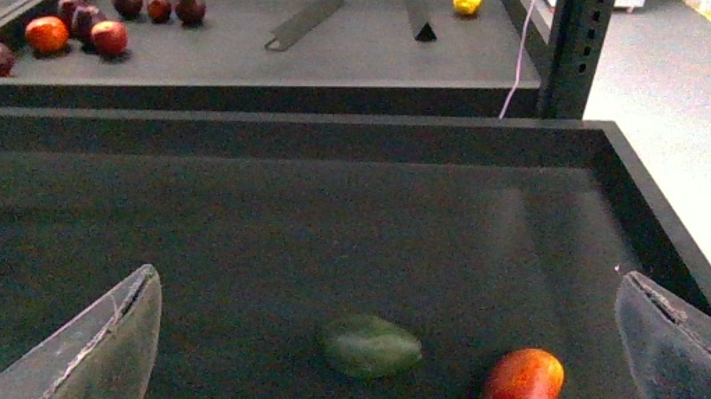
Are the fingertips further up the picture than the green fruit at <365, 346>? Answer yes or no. Yes.
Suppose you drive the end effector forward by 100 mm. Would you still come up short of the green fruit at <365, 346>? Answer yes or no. Yes.
